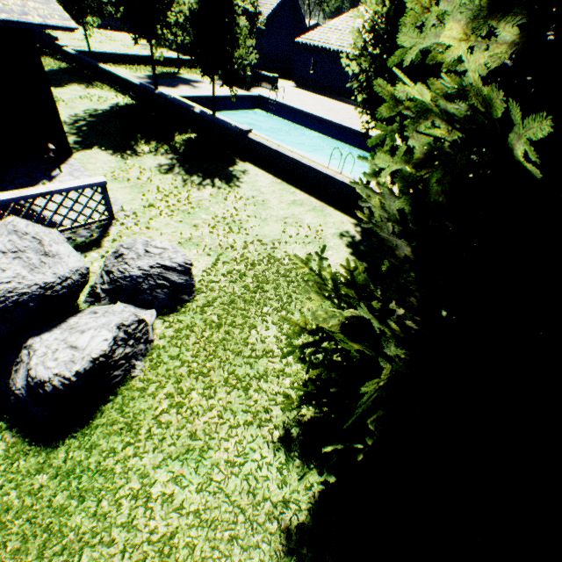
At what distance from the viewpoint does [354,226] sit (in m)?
8.80

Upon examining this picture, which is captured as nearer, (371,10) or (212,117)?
(371,10)

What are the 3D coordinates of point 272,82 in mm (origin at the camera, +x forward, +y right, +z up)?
(24984, -742, 17606)

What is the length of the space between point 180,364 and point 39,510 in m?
2.08

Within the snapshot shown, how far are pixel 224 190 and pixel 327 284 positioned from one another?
263 inches

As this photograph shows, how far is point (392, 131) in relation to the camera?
3.07 metres

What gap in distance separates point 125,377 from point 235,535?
251 centimetres

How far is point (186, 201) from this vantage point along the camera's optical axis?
839 centimetres

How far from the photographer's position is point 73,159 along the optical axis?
932 cm

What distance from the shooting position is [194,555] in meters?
2.96

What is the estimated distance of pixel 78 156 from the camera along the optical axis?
31.2 ft

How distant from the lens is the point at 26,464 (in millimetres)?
3293

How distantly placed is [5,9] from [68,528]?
9.95 meters

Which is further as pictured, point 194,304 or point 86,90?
point 86,90

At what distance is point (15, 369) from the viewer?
3631mm

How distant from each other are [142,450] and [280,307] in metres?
3.24

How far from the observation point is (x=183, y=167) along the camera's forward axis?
33.3ft

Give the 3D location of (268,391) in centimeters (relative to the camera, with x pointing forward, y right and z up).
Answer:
(435, -20, -171)

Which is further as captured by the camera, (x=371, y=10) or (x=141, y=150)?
(x=141, y=150)

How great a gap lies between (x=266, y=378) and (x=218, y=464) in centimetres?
134

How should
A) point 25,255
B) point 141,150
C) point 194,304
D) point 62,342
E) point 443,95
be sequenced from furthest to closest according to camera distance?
point 141,150 → point 194,304 → point 25,255 → point 62,342 → point 443,95

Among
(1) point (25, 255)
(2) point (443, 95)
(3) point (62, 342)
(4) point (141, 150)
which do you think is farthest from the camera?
(4) point (141, 150)

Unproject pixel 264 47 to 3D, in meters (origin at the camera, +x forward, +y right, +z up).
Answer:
(33.78, -1.95, 28.03)
